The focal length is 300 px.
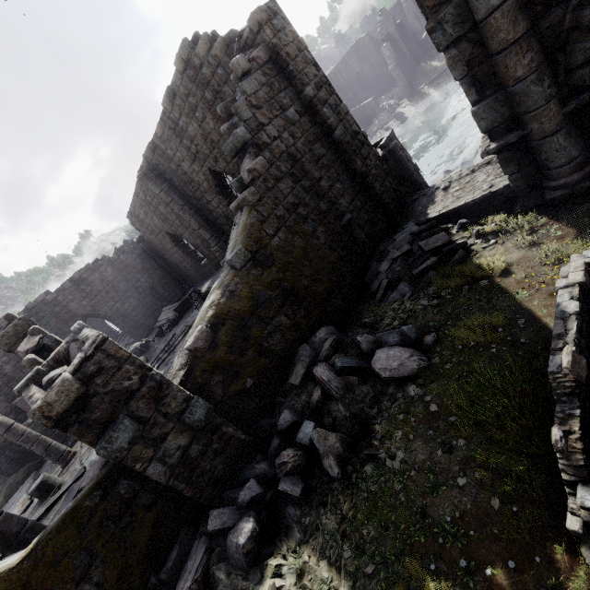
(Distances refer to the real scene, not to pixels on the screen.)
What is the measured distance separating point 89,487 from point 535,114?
10.3 m

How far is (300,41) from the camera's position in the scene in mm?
8773

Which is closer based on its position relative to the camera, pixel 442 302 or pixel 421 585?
pixel 421 585

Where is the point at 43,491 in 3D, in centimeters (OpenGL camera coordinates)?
(-742, -582, -872)

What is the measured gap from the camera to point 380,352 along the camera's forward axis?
5633mm

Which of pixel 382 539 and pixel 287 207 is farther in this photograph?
pixel 287 207

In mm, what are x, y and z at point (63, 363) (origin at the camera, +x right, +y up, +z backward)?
(-4086, -1210, -5199)

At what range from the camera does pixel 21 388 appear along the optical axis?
4809mm

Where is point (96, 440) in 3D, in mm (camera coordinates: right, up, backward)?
(-2970, -2171, -4410)

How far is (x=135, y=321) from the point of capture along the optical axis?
75.0 ft

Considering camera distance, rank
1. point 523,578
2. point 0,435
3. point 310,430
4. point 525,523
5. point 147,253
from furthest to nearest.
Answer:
point 147,253, point 0,435, point 310,430, point 525,523, point 523,578

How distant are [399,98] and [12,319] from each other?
40.5 meters

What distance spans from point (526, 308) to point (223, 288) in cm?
587

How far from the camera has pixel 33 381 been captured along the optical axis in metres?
4.90

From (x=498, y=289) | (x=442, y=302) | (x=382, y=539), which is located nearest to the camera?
(x=382, y=539)

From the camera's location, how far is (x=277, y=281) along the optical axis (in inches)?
287

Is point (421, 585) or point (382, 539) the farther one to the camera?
point (382, 539)

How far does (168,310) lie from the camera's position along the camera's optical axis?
1811 cm

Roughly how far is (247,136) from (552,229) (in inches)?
283

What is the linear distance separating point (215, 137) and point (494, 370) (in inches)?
482

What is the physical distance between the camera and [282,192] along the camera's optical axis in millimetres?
7953

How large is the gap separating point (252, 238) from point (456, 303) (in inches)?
186

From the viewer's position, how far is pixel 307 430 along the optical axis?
5.20m
